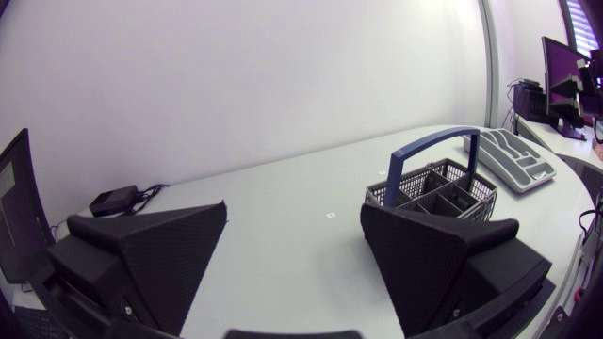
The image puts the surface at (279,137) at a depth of 79.3 cm.
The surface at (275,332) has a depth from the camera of 23.3 cm.
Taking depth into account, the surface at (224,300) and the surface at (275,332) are 11.2 cm apart.
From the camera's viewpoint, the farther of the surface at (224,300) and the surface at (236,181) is the surface at (236,181).
